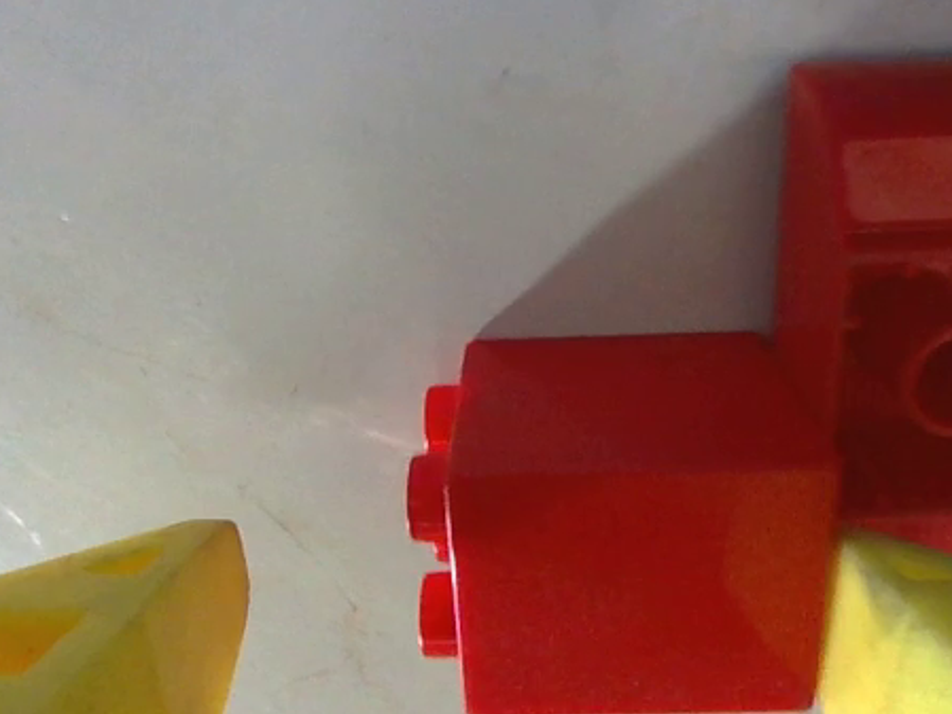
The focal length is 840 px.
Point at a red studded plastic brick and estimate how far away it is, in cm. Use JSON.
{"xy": [626, 496], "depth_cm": 8.1}
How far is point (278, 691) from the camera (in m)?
0.131
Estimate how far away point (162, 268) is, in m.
0.106
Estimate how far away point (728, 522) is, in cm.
8.2
